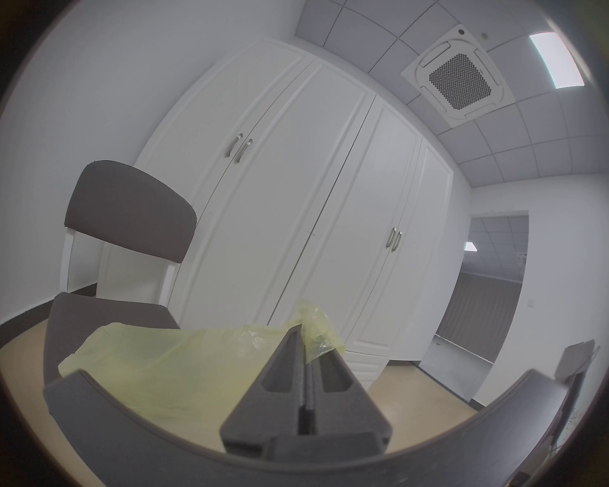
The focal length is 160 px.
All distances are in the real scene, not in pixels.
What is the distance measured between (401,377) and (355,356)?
135.5cm

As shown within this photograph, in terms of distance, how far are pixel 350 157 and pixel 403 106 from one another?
1.780 metres

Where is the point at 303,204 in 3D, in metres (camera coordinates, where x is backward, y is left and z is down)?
(-0.626, 0.005, -0.152)

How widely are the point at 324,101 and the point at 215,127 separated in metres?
0.506

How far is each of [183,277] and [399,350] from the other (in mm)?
2201

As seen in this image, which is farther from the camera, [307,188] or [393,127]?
[393,127]

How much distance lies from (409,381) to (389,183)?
2.047 meters

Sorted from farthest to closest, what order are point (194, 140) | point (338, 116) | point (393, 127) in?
point (393, 127)
point (338, 116)
point (194, 140)

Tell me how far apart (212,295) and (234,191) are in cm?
39.6

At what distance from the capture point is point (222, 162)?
536 mm

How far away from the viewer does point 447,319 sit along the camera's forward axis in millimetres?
4732

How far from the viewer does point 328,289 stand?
678 mm

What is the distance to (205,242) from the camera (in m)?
0.542

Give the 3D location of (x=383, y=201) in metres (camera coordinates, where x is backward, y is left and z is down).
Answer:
(-0.723, -0.373, -0.205)

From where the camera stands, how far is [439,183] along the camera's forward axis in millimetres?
840

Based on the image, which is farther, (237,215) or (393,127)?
(393,127)

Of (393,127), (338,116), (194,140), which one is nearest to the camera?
(194,140)

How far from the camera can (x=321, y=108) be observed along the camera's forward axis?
617mm

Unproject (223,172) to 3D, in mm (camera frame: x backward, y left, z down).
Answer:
(-540, 299, -264)

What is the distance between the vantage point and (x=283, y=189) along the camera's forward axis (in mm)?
603

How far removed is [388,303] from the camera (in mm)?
776

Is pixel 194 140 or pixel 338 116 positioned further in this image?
pixel 338 116

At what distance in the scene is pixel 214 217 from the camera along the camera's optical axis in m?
0.544
